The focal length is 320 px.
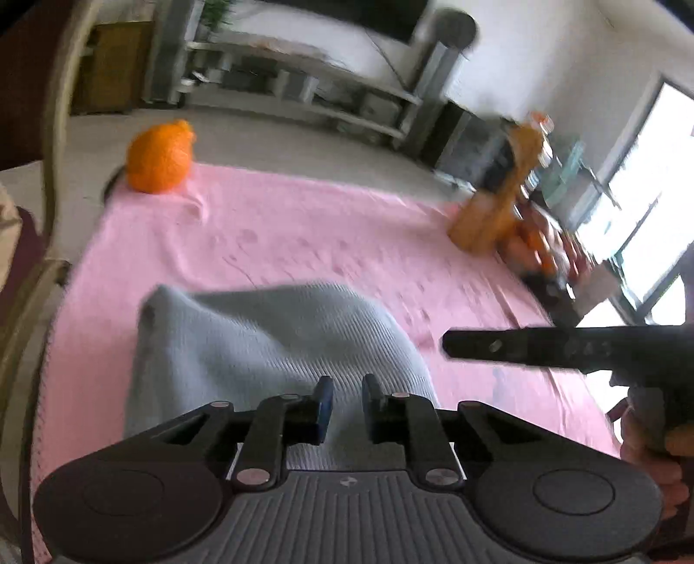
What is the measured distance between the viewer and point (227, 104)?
178.5cm

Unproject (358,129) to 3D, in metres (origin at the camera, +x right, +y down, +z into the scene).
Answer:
(0.066, -1.322, 2.164)

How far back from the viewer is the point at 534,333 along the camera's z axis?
131 mm

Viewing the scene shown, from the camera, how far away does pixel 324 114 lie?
1919 millimetres

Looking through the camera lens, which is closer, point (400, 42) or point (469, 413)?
point (469, 413)

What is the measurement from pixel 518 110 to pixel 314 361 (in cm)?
320.2

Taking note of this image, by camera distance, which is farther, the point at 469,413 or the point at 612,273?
the point at 612,273

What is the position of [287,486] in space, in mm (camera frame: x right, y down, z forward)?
(-13, 36, 56)

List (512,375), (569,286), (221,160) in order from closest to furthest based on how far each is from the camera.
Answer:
(512,375)
(569,286)
(221,160)

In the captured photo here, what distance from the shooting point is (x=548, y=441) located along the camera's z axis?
65mm

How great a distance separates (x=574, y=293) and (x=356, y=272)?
0.57m

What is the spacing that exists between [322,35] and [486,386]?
7.657ft

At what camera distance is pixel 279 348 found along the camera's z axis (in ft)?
0.67

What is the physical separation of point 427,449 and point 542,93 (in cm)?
345.2

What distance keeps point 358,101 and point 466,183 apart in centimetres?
106.2

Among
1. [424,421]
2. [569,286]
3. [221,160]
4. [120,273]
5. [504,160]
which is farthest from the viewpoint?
[221,160]

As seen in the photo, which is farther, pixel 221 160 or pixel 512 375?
pixel 221 160

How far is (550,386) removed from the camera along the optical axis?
1.261 ft

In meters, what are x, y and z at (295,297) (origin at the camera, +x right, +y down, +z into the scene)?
(-0.040, -0.006, 0.235)

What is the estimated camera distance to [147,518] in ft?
0.13

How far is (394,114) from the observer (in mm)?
2066

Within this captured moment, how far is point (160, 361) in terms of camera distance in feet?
0.53

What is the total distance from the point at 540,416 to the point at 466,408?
33.8 cm
